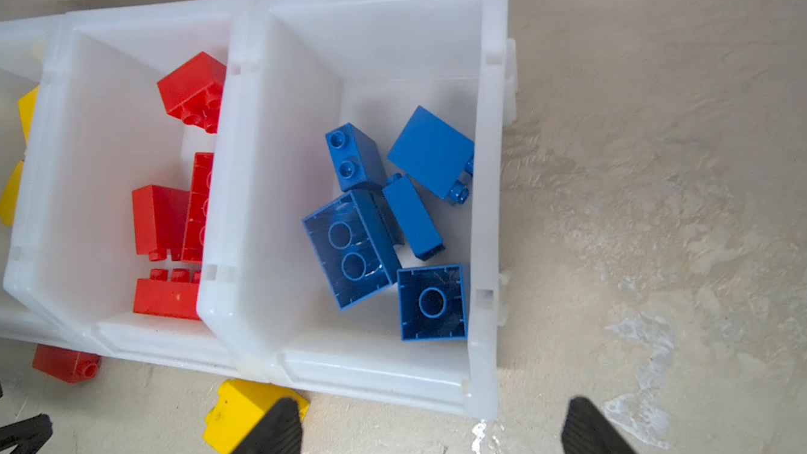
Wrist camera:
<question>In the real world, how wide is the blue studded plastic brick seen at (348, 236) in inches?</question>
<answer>1.5</answer>
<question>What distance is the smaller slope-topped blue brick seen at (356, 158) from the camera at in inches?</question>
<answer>8.4</answer>
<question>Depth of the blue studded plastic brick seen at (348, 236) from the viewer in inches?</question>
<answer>8.2</answer>
